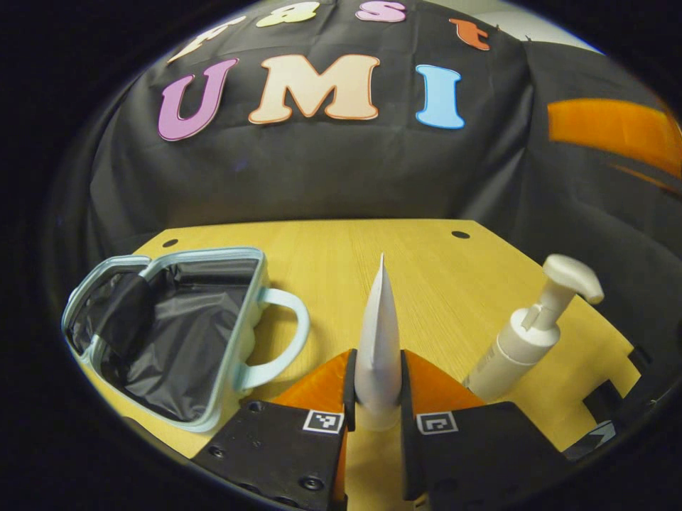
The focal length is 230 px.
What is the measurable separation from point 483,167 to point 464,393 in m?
0.782

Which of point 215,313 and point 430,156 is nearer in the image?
point 215,313

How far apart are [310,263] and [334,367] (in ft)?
1.099

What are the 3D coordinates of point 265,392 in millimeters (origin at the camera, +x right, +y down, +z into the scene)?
(-88, 159, 190)

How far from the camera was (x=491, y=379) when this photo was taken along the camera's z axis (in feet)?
0.425

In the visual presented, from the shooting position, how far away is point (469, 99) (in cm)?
46.4

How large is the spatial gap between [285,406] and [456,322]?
0.906ft

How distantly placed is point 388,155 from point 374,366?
622 mm

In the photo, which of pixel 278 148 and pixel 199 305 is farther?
pixel 278 148

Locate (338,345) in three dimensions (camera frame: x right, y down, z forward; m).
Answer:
(-0.006, 0.122, 0.252)

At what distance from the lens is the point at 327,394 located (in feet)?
0.273

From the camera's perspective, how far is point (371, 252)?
0.475 m

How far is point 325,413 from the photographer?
6.6cm

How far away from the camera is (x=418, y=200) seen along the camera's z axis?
25.69 inches

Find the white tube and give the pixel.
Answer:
[379, 341]

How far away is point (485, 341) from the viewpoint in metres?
0.231

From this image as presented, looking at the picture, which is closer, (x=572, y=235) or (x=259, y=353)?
(x=259, y=353)

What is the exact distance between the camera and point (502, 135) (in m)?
0.524
